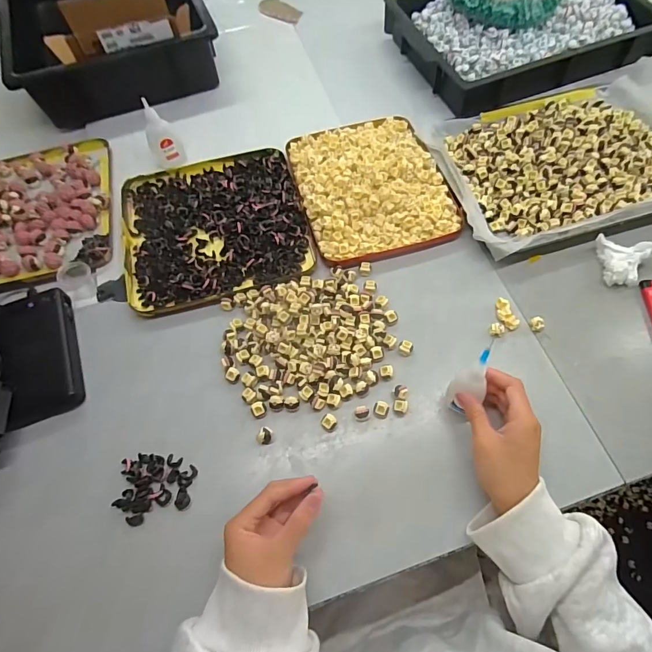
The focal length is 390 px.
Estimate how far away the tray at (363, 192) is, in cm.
55.0
